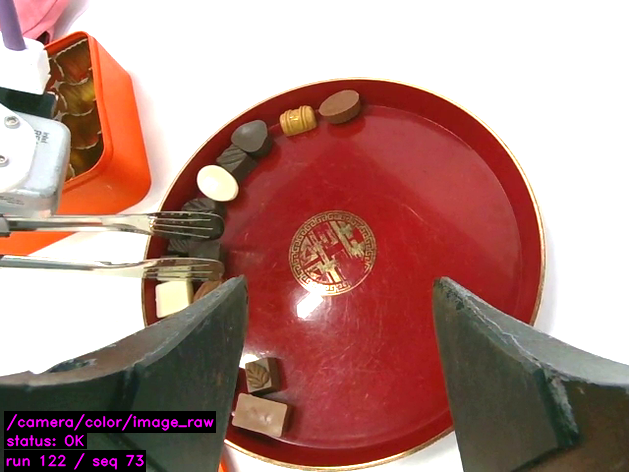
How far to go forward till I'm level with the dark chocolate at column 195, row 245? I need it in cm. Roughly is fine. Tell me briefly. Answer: 13 centimetres from the fingertips.
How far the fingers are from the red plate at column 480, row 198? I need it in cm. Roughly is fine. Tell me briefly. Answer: About 21 centimetres.
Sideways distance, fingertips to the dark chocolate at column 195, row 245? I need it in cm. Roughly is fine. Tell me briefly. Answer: That's 12 centimetres to the left.
